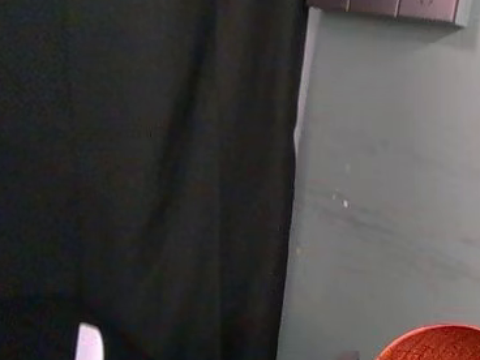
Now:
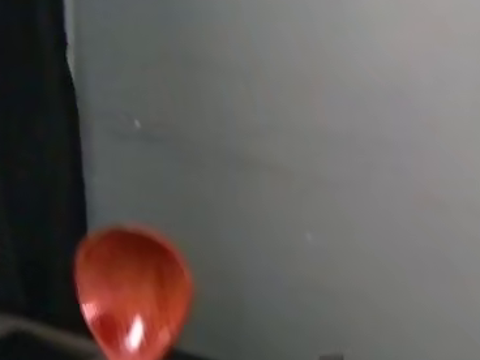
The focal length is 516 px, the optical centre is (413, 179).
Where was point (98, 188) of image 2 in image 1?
[300, 261]
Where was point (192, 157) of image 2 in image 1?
[396, 250]
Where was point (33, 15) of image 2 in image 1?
[273, 91]
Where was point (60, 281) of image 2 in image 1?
[253, 346]
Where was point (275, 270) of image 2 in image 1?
out of view
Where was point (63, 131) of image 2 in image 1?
[279, 203]
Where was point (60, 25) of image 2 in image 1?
[294, 101]
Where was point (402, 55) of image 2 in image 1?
out of view
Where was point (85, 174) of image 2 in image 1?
[291, 244]
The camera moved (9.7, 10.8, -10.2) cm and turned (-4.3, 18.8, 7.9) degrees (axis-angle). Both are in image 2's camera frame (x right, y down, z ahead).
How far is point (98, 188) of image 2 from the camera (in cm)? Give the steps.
In image 1: (300, 261)
Lens distortion: small
Without the rotation = (300, 261) rotated by (4.3, -18.8, -7.9) degrees = (116, 259)
Shift in y = 259 - 188 = 71 px
Pixels from centre = 259 - 179 = 80 px
Depth = (focal length * move down - pixels from centre * move ahead) / shift = (516 * 10.8 - 80 * (-10.2)) / 71 = (5572.8 - (-816)) / 71 = 6388.8 / 71 = 90.0 cm
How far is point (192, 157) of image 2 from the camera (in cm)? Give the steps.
In image 1: (396, 250)
Lens distortion: small
Without the rotation = (396, 250) rotated by (4.3, -18.8, -7.9) degrees = (228, 228)
Shift in y = 228 - 157 = 71 px
Pixels from centre = 228 - 179 = 49 px
Depth = (focal length * move down - pixels from centre * move ahead) / shift = (516 * 10.8 - 49 * (-10.2)) / 71 = (5572.8 - (-499.8)) / 71 = 6072.6 / 71 = 85.5 cm
